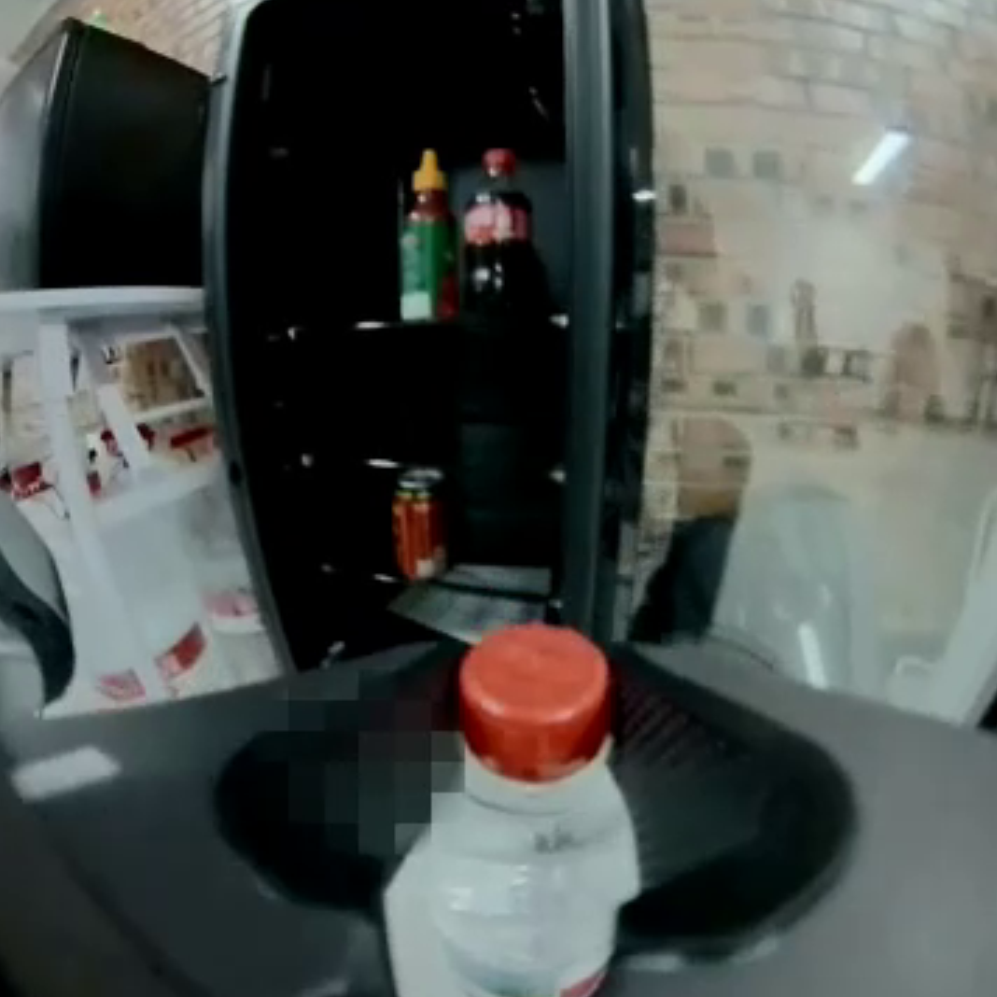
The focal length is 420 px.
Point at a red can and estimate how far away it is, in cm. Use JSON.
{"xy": [418, 527], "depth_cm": 43.7}
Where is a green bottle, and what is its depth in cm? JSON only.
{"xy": [429, 247], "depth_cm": 37.5}
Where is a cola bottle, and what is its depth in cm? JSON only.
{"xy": [494, 231], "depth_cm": 34.2}
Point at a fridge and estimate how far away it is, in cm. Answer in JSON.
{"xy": [253, 365], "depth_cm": 37.1}
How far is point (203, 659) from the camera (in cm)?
56.3
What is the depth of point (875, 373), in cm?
56.5
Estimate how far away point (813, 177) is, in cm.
51.0
